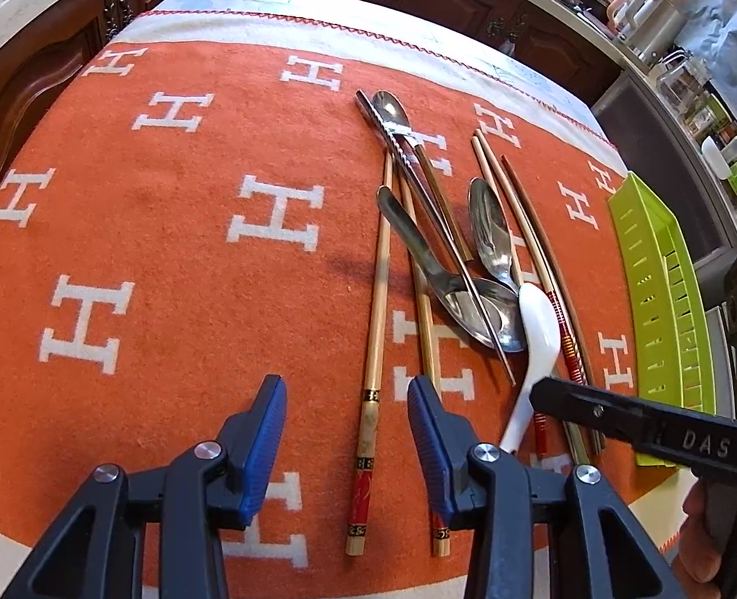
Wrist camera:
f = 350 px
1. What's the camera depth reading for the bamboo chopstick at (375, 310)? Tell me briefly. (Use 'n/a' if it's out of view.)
Along the camera's viewing axis, the bamboo chopstick at (375, 310) is 16.9 cm out.
